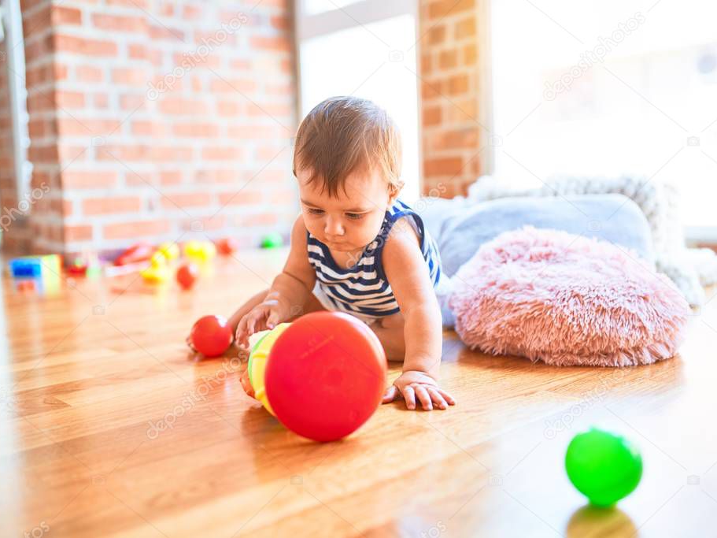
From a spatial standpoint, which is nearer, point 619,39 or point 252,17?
point 619,39

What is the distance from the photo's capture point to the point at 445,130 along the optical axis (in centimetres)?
261

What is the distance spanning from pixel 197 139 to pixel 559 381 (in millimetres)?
2321

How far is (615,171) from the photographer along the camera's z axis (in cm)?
226

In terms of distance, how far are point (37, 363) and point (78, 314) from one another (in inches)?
19.8

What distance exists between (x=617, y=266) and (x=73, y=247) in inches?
82.3

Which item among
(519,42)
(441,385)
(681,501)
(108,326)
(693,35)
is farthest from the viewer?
(519,42)

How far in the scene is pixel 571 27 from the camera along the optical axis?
231cm

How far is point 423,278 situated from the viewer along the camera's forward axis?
111 cm

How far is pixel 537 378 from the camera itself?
111 centimetres

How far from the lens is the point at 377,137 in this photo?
1.03 meters

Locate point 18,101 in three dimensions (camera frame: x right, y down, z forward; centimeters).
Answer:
(-151, -74, 316)

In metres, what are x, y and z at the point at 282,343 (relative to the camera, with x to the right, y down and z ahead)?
(-0.09, 0.08, 0.81)

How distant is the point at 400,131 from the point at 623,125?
1.38 meters

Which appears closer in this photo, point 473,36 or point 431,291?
point 431,291

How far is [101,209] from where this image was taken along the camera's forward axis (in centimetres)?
277

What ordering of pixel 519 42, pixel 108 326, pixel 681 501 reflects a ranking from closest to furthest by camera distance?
pixel 681 501 < pixel 108 326 < pixel 519 42

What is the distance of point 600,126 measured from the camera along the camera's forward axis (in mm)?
2287

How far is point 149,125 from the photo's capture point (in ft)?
9.45

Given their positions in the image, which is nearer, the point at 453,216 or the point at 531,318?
the point at 531,318

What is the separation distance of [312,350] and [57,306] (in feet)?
4.39

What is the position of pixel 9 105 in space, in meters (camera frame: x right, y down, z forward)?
(-1.59, -0.74, 3.24)

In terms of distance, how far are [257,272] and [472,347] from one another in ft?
4.14
